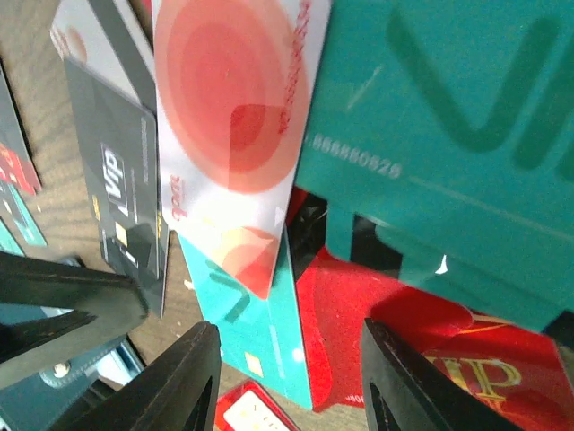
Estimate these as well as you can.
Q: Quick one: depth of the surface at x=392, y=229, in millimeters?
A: Around 76mm.
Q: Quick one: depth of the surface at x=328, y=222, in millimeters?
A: Around 86mm.
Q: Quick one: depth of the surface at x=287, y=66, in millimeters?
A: Around 74mm.
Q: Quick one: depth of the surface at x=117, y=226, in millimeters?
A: Around 169mm.
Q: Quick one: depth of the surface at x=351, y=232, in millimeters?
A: Around 83mm.
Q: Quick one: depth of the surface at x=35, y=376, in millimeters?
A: Around 234mm.
